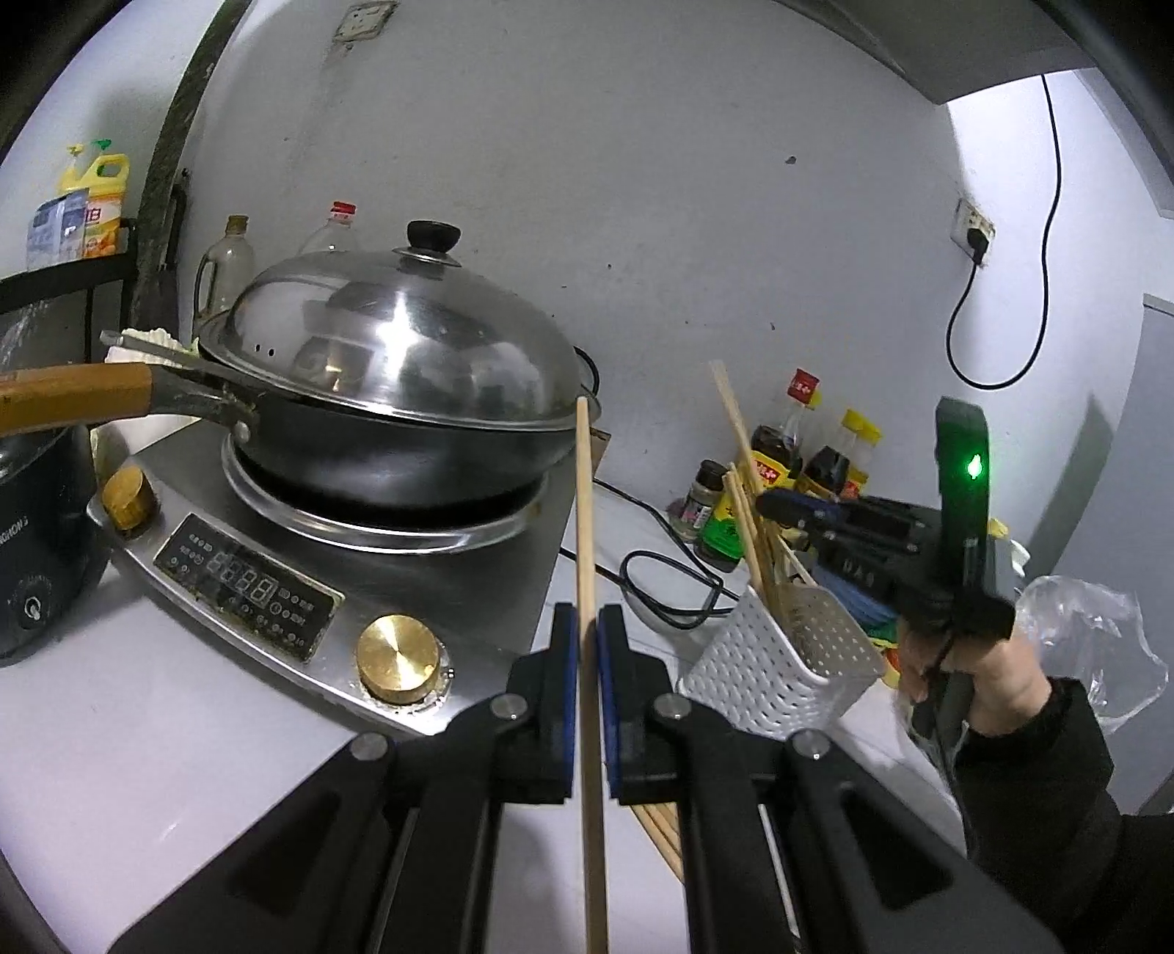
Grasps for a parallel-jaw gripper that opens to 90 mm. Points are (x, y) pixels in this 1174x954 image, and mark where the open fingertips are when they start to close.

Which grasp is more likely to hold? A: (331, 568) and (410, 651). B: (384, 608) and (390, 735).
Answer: B

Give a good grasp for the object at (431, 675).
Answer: [[338, 671], [459, 663]]

